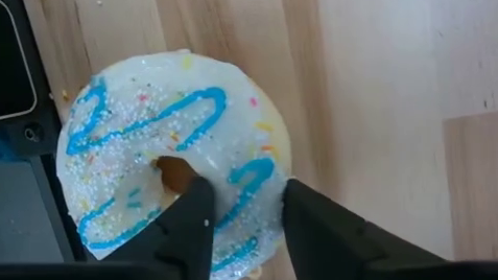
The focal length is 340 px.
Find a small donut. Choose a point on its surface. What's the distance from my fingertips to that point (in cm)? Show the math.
Where the fingertips would meet: pixel (248, 190), depth: about 10.9 cm
Small donut: pixel (173, 105), depth: about 9.6 cm
Forward = object depth - fingertip depth = 9.6 - 10.9 = -1.3 cm
Right of the fingertips: about -2.2 cm
Down from the fingertips: about -2.6 cm
Distance = sqrt(forward^2 + right^2 + down^2) = sqrt((-1.3)^2 + (-2.2)^2 + (-2.6)^2) = 3.6 cm
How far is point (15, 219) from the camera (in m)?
0.156
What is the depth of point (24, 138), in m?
0.135
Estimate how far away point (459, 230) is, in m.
0.116
